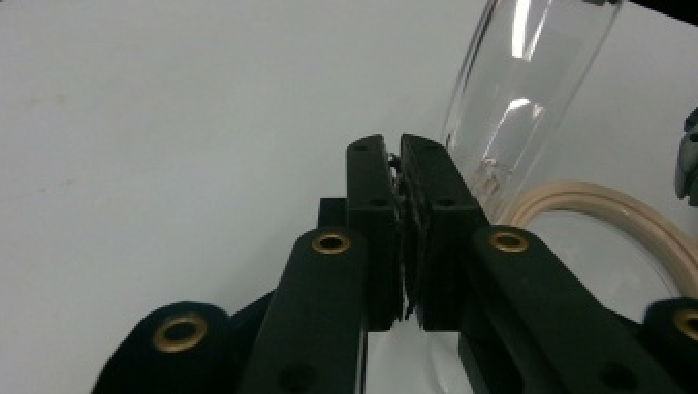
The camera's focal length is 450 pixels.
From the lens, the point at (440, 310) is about 8.8 cm away.
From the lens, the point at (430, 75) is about 34.9 cm away.
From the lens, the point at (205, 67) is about 32.6 cm away.
